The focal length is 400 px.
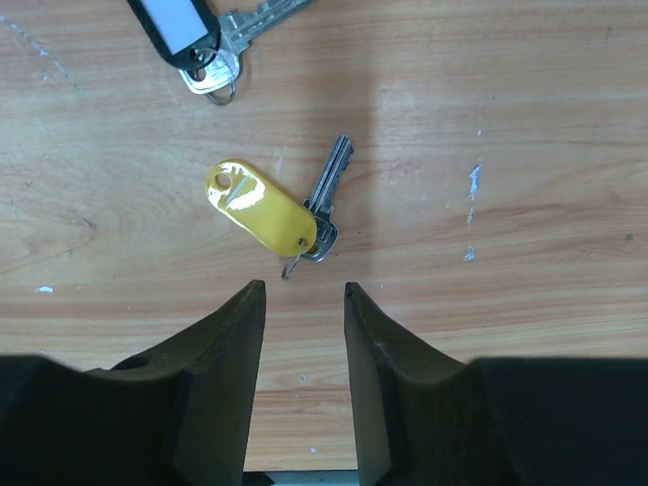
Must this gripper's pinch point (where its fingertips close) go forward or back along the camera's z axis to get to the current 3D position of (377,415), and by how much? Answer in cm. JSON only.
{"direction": "back", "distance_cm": 7.9}

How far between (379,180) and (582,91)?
0.249ft

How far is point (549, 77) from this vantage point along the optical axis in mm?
133

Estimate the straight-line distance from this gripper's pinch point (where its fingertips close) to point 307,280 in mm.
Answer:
24

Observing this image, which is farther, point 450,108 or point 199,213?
point 199,213

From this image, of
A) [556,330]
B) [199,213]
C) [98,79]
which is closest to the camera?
[98,79]

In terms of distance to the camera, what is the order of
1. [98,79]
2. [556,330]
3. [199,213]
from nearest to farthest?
[98,79] < [199,213] < [556,330]

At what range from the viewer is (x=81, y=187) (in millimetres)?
155

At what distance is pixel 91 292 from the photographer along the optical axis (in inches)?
7.03

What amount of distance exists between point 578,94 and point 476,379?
14.1cm

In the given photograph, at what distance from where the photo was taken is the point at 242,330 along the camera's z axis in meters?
0.10

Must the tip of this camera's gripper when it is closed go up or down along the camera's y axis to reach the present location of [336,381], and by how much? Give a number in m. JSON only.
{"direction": "down", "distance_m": 0.052}

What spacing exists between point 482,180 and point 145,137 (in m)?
0.13

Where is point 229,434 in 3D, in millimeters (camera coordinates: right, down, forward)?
(-21, 45, 91)

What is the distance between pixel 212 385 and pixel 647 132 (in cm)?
16.8

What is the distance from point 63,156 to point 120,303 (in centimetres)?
6.9

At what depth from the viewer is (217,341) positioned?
88 mm

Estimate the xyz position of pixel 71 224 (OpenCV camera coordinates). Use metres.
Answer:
(-0.104, -0.007, 0.163)

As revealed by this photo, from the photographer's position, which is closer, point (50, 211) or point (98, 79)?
point (98, 79)

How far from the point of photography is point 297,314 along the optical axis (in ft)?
0.60

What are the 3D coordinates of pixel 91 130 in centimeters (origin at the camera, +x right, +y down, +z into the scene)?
(-8.5, -4.1, 14.5)

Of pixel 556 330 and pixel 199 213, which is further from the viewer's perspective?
pixel 556 330

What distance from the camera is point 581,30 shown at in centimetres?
12.7

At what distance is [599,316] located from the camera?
18.0 cm

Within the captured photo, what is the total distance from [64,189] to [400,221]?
0.14 meters

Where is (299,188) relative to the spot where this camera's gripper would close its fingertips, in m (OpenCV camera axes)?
(-0.002, -0.040, 0.005)

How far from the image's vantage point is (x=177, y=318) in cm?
18.5
